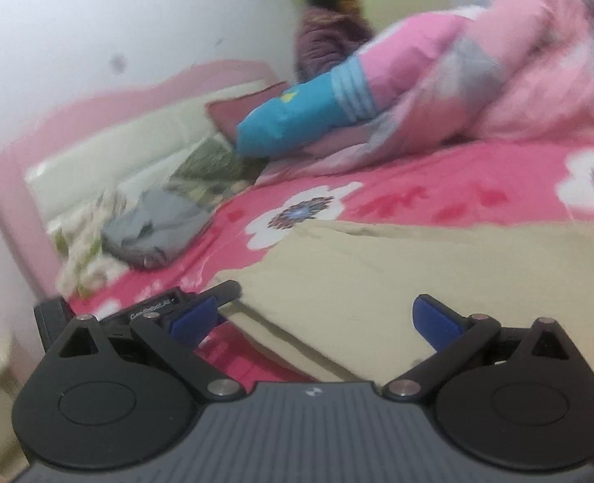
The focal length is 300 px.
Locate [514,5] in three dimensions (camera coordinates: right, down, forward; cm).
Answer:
(52.3, -57.0, 43.4)

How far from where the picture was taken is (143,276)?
0.63 metres

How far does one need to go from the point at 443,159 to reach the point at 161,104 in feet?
3.46

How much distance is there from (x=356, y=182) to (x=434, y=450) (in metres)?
0.63

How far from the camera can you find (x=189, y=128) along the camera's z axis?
1142mm

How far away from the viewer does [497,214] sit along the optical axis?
0.33 metres

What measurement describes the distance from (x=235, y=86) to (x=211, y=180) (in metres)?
0.66

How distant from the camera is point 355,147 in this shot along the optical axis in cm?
68.9

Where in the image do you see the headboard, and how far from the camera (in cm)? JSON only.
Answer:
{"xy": [102, 137], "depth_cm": 87.1}

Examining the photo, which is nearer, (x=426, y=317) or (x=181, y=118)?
(x=426, y=317)

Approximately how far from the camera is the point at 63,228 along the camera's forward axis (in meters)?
0.71

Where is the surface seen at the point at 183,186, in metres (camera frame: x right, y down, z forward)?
(-0.384, -0.182, 0.984)

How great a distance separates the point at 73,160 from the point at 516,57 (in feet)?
4.18

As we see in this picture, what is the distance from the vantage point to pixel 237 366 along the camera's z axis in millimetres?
288

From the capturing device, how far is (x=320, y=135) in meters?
0.76

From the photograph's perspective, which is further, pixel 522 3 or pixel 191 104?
pixel 191 104

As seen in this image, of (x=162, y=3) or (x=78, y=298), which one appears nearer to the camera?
(x=78, y=298)

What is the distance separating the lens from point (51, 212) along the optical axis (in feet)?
2.38
